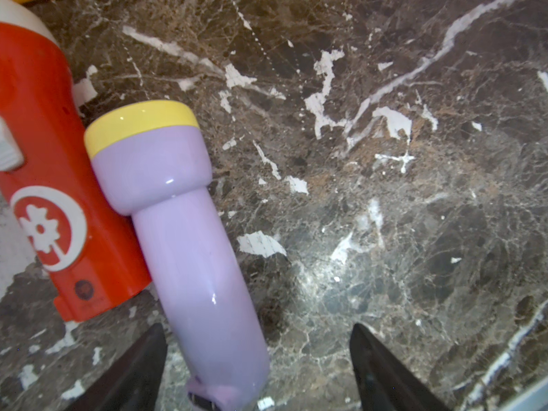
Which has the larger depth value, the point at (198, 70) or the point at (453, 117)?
The point at (453, 117)
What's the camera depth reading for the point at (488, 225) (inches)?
6.1 in
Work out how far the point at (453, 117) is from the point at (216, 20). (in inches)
5.9 in
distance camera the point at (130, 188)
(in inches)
3.2 in
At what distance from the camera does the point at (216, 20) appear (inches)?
4.9 in
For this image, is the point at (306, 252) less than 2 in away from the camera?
No
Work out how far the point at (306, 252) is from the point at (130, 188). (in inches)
3.6 in
